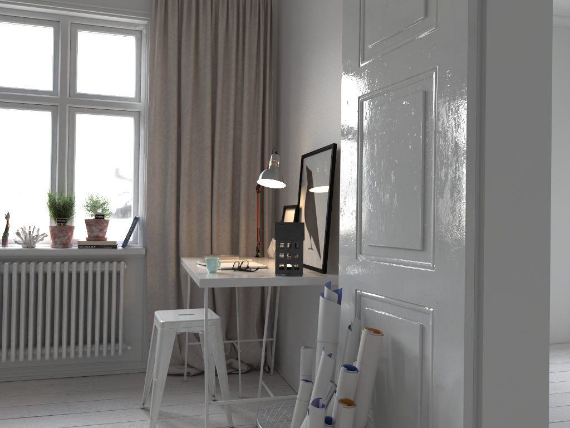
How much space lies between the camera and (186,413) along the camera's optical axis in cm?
260

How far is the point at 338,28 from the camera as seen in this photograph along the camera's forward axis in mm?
2438

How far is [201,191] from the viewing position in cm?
329

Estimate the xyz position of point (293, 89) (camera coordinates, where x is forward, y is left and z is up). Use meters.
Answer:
(3.16, -0.06, 0.78)

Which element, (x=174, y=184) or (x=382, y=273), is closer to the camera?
(x=382, y=273)

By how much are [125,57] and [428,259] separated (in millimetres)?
2729

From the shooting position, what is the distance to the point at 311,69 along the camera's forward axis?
2822 mm

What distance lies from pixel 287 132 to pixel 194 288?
120 cm

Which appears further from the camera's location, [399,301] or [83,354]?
[83,354]

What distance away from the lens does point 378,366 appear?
5.58ft

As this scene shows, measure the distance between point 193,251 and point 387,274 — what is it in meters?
1.87

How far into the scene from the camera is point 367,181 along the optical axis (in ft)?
5.86

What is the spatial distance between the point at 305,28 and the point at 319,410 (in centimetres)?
223

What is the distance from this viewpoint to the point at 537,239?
1412 millimetres

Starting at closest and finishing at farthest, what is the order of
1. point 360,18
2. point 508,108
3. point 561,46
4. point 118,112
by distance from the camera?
point 508,108
point 360,18
point 118,112
point 561,46

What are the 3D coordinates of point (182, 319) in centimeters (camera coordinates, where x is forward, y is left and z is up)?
(244, 51, -53)

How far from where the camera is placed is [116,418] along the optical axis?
252 cm

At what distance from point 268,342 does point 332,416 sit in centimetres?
173

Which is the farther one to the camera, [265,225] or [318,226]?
[265,225]

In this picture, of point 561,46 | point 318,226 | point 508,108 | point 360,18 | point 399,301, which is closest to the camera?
point 508,108

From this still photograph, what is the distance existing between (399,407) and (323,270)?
2.68 feet

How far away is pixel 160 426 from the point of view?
243cm

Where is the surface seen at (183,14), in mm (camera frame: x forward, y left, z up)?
(3284, 676, 1316)
